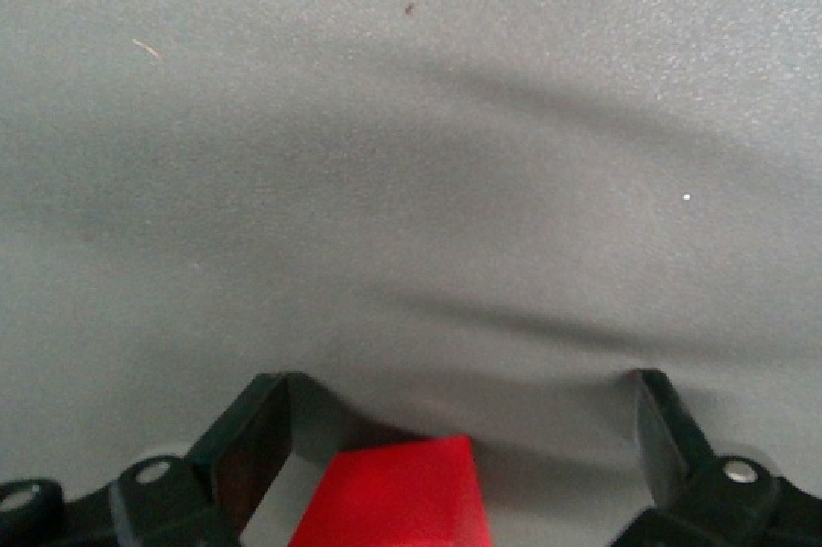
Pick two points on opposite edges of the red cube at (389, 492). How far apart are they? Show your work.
Physical size ≈ 3.8 cm
Opposite edges: (316, 492), (480, 492)
Size in the image = 480 - 316 = 164 px
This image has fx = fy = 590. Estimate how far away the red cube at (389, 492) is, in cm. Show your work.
Distance from the camera = focal length * physical size / size in the image = 590 * 3.8 / 164 = 13.7 cm
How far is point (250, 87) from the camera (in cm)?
13.7
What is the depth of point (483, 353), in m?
0.145
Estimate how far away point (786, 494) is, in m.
0.104
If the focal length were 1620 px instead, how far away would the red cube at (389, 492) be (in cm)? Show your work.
Distance from the camera = focal length * physical size / size in the image = 1620 * 3.8 / 164 = 37.5 cm
